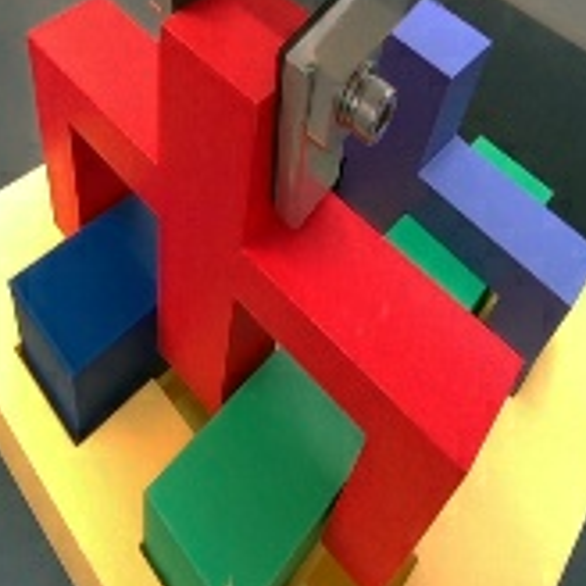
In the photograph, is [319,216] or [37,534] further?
[37,534]

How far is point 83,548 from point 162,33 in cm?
11.8

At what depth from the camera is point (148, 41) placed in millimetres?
171

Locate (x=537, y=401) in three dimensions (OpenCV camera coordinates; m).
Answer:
(0.095, 0.032, 0.235)

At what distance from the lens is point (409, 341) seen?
0.432 ft

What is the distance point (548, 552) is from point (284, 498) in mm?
103

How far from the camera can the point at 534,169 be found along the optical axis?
345 millimetres

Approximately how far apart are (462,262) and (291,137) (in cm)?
12.6

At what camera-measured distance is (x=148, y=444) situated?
0.614ft

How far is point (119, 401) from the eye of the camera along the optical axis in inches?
7.51

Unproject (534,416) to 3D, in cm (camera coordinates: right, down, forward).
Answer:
(9.2, 3.5, 23.1)

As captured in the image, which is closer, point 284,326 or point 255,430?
point 284,326

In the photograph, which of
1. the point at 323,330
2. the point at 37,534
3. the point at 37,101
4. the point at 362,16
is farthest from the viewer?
the point at 37,534

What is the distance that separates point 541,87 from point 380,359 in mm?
247

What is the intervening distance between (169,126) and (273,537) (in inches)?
3.31

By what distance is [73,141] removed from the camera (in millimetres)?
175

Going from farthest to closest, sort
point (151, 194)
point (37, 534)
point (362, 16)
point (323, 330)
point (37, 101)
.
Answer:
point (37, 534), point (37, 101), point (151, 194), point (323, 330), point (362, 16)

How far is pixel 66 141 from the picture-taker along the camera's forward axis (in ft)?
0.579

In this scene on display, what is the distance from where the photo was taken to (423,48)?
203 mm

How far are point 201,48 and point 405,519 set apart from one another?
0.313 ft

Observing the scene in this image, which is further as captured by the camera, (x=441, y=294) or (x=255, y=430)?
(x=255, y=430)

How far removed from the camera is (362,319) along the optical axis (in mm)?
131

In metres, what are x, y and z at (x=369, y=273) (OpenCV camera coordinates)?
(0.018, -0.004, 0.139)
